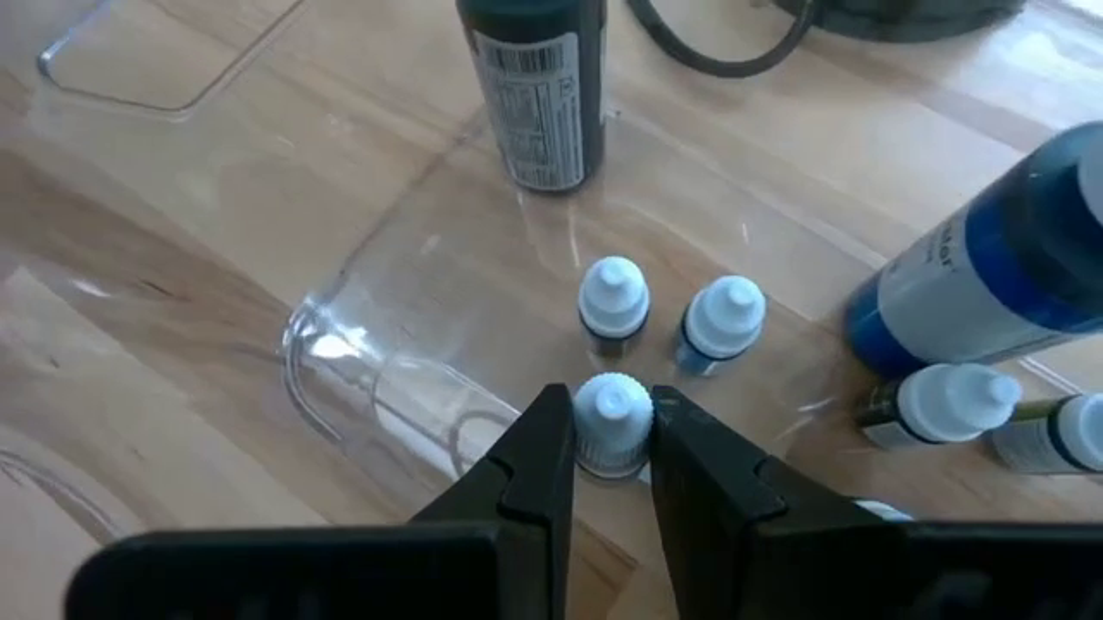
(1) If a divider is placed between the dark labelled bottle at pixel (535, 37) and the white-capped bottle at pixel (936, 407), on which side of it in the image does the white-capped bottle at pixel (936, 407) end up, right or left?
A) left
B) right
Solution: B)
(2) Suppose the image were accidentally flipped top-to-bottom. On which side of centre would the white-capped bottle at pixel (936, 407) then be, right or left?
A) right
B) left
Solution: A)
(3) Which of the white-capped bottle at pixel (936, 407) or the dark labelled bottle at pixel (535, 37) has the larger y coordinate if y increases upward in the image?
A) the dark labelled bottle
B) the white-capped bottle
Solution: A)
